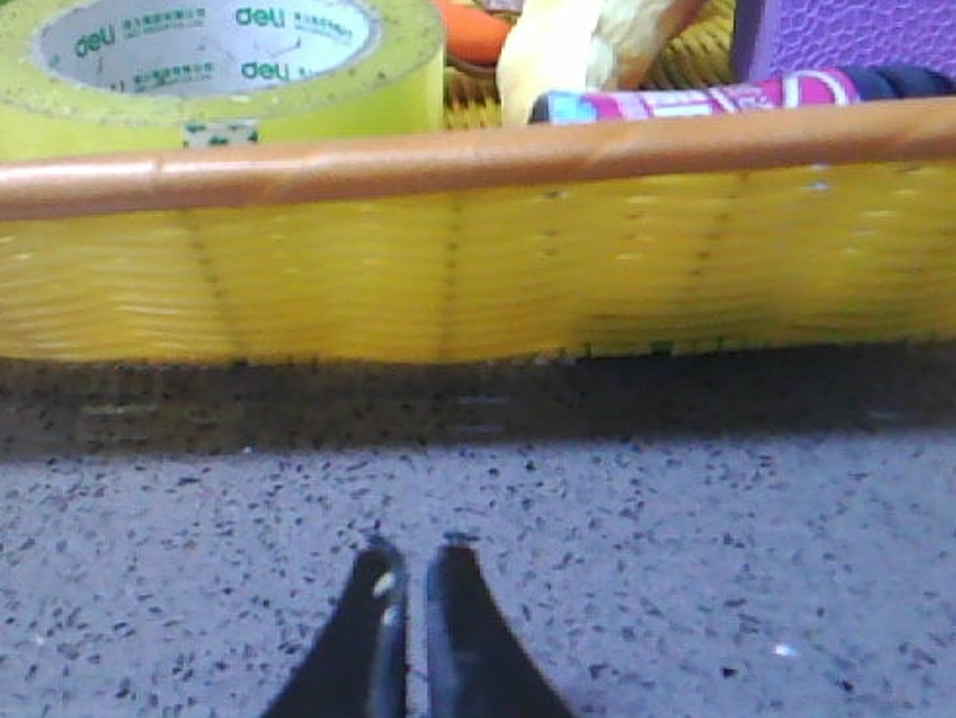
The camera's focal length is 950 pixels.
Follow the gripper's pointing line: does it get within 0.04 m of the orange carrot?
No
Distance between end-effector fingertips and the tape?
0.198 m
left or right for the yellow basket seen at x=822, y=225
Right
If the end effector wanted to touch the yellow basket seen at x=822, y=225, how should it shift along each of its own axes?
0.070 m to the right, 0.035 m up, 0.058 m forward
